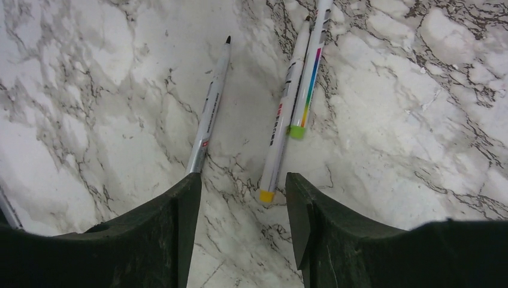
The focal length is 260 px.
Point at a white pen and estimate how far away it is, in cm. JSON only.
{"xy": [283, 119], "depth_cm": 17.8}
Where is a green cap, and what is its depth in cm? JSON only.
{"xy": [297, 131], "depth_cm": 17.5}
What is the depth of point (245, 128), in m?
0.20
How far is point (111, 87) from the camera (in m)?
0.23
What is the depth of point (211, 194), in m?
0.20
